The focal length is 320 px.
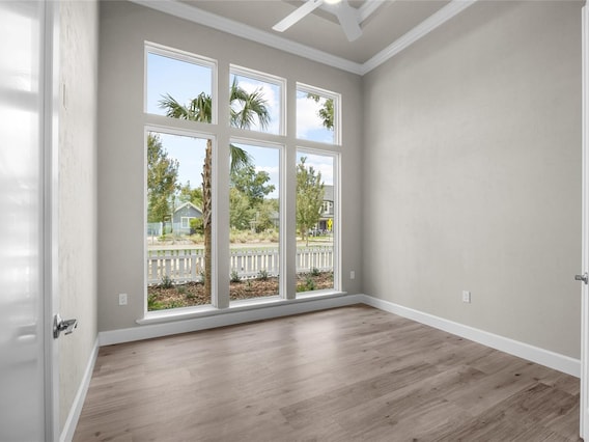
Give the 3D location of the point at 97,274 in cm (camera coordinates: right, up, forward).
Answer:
(-187, -51, 309)

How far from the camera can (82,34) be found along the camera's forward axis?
2.14 meters

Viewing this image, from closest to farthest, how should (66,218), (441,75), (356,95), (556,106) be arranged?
(66,218) < (556,106) < (441,75) < (356,95)

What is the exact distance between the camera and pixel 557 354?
260 centimetres

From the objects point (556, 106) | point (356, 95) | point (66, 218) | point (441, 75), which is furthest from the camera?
point (356, 95)

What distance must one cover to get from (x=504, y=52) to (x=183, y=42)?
326 cm

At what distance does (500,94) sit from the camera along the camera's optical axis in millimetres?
3026

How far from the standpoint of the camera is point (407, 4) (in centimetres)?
343

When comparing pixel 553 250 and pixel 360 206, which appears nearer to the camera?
pixel 553 250

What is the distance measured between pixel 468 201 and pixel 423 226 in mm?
621

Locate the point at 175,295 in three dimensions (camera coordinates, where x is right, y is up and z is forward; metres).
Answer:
(-1.33, -0.83, 3.63)

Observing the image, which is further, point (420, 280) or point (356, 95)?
point (356, 95)

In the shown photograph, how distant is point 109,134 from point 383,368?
3.31 metres

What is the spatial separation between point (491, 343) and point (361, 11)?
374cm

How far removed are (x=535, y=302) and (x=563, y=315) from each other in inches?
8.3

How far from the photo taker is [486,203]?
314 cm

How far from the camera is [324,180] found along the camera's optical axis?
4.63 m

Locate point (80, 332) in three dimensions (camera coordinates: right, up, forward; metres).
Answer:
(-1.39, -0.72, 2.10)

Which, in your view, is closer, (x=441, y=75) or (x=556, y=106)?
(x=556, y=106)

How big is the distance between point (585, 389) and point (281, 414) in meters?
1.70

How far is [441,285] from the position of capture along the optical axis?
3.58 meters

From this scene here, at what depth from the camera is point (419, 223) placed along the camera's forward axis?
3.86 m

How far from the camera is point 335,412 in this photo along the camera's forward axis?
203cm
